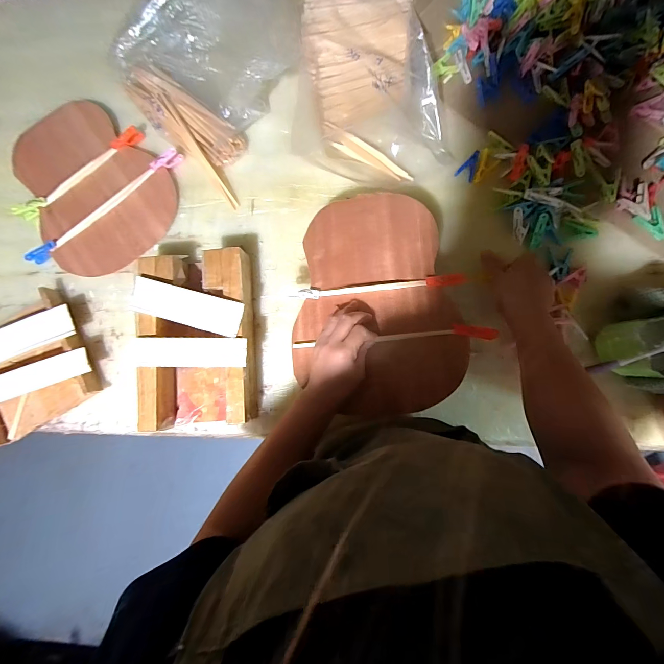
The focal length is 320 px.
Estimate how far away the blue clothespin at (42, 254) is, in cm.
55.8
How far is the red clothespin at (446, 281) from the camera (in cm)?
45.1
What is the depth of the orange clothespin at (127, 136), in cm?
57.3
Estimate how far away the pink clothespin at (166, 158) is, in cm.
56.3
